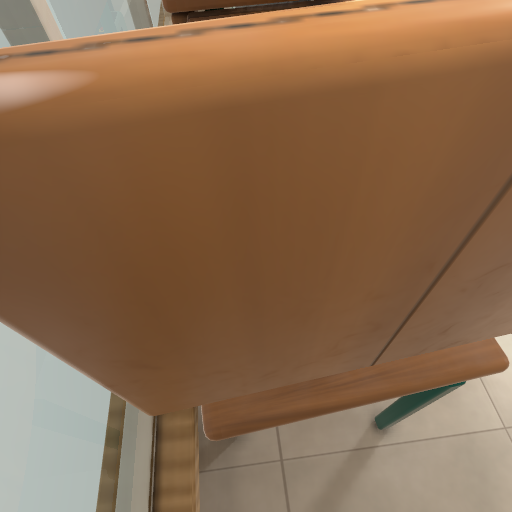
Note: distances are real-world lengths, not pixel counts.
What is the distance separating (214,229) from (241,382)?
204 millimetres

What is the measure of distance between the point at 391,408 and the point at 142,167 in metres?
0.855

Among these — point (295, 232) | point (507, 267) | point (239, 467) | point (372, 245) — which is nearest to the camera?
point (295, 232)

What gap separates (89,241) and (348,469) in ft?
3.155

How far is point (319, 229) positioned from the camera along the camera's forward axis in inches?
5.43

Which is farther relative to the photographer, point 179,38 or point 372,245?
point 372,245

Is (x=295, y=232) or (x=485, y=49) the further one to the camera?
(x=295, y=232)

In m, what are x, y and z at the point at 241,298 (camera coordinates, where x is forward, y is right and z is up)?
(0.171, -0.007, -0.022)

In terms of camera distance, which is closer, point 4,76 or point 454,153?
point 4,76

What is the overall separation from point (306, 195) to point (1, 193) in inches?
3.68

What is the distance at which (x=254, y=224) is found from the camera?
5.00 inches

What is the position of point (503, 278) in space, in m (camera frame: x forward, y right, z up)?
(0.223, 0.165, -0.015)

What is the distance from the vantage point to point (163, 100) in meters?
0.084

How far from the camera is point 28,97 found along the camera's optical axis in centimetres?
7.9

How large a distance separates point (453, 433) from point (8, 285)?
108.1 cm

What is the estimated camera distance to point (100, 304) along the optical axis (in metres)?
0.149

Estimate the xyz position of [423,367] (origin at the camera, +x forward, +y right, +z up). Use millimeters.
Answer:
(507, 254, -169)

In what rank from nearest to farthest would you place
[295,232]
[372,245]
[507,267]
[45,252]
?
[45,252], [295,232], [372,245], [507,267]

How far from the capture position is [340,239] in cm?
14.7

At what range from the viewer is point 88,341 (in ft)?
0.570

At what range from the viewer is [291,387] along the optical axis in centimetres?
49.9

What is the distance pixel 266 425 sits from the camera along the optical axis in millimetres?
477

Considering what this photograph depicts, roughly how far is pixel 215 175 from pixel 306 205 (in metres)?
0.038
